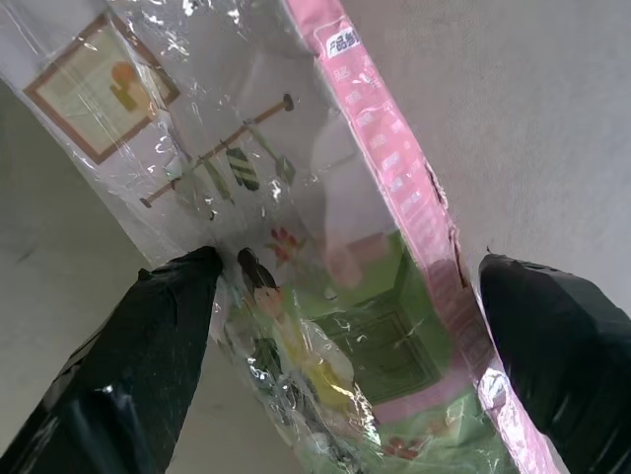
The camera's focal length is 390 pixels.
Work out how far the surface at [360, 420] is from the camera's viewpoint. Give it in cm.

9.8 centimeters.

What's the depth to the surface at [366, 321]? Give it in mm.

84 millimeters.

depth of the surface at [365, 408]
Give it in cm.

9.6 centimeters.

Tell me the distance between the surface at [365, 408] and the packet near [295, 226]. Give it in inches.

1.9 inches.

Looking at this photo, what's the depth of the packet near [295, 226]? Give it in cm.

8.1 centimeters.

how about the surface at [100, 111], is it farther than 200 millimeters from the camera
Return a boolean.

False

